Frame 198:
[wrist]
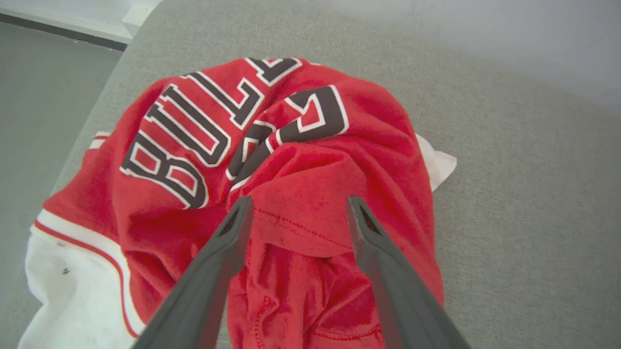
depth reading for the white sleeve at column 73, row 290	157 mm
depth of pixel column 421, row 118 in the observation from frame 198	219 mm
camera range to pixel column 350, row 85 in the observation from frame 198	158 mm
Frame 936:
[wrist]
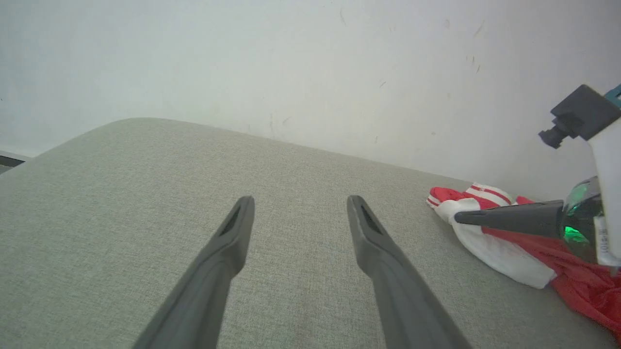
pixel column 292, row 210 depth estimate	275 mm
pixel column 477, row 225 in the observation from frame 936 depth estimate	226 mm
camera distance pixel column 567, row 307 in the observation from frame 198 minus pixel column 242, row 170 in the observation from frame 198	27 mm
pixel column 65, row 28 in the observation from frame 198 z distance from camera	664 mm
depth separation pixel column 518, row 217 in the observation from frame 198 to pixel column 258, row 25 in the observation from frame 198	54 mm
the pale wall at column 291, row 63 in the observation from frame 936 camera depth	519 mm
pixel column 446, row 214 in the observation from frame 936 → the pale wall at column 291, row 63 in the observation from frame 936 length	424 mm
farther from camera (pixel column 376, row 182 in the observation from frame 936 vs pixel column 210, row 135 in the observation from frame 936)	Pixel column 210, row 135 in the observation from frame 936
